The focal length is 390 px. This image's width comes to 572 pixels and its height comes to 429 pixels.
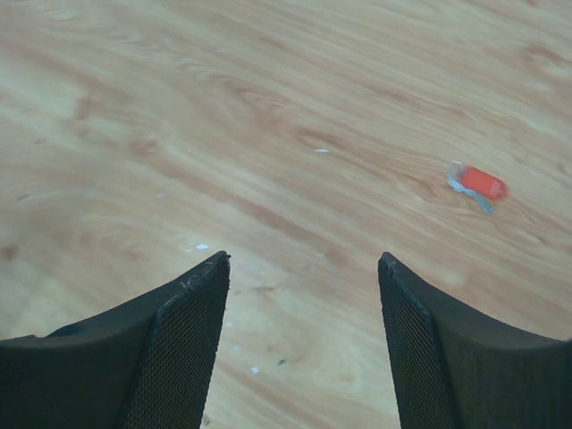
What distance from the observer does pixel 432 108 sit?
1.267 feet

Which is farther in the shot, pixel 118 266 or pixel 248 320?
pixel 118 266

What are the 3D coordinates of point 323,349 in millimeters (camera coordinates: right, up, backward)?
(34, -121, -346)

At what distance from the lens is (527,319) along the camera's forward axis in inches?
12.90

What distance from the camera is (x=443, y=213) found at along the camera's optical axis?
36.0cm

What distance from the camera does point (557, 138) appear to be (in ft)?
1.188

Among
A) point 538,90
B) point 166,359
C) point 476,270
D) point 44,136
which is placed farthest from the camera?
point 44,136

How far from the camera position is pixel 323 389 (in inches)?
13.30

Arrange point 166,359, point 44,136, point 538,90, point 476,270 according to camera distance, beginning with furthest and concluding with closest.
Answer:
point 44,136 > point 538,90 > point 476,270 > point 166,359

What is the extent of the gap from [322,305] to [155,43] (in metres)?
0.345

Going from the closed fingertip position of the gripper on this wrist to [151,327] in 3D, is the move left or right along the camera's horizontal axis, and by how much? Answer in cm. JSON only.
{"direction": "left", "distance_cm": 3.5}

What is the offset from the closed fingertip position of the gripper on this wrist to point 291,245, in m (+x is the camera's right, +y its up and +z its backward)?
(0.000, -0.011, -0.223)

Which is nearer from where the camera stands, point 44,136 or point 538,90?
point 538,90

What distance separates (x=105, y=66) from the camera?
17.60 inches

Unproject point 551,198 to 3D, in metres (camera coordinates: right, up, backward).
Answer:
(0.257, 0.015, -0.349)

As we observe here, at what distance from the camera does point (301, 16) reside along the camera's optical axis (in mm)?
431

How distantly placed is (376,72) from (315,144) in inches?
4.11

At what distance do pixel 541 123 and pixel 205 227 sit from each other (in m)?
0.355

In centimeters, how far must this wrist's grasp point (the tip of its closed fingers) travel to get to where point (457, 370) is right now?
8.8

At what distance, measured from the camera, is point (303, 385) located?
34.1 centimetres

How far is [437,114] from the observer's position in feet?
1.259

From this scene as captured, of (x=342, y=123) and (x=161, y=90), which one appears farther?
(x=161, y=90)

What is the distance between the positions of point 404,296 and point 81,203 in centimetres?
39.1

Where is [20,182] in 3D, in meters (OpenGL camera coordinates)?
(-0.278, 0.033, -0.425)

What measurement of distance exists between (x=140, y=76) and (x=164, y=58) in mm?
33

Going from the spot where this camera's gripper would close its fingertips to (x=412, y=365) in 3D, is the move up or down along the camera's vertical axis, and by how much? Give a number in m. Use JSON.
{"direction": "down", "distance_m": 0.020}

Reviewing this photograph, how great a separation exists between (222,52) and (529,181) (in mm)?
351
